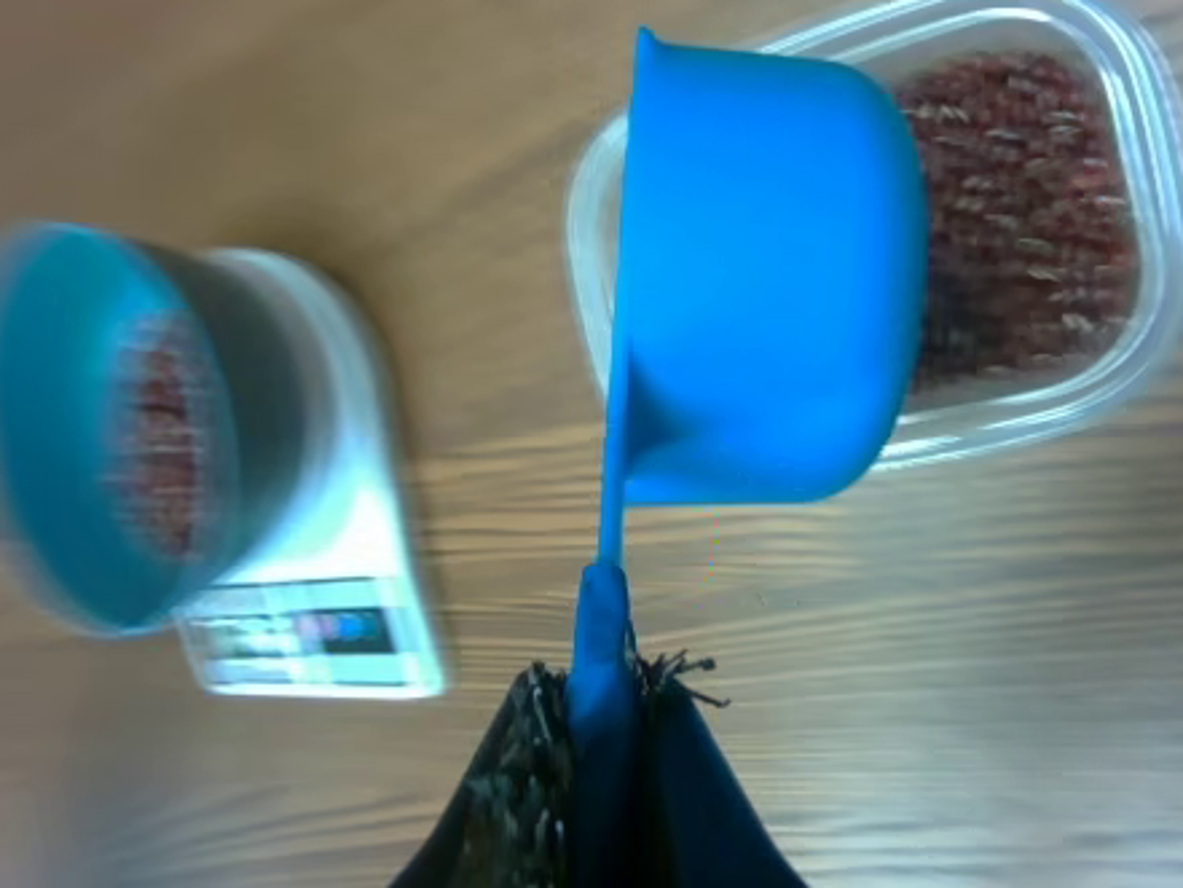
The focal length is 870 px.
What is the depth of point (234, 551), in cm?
33.2
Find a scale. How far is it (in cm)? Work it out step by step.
Pixel: (307, 623)
Edge pixels: (308, 696), (321, 278)
Span in pixels = √((321 - 308)² + (696 - 278)²) = 418 px
True span ≈ 20.6 cm
Depth = focal length · true span / span in pixels = 870 · 20.6 / 418 = 42.9 cm
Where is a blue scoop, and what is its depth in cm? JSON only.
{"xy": [773, 191], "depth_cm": 12.8}
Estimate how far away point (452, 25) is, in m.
0.363
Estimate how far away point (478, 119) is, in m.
0.362
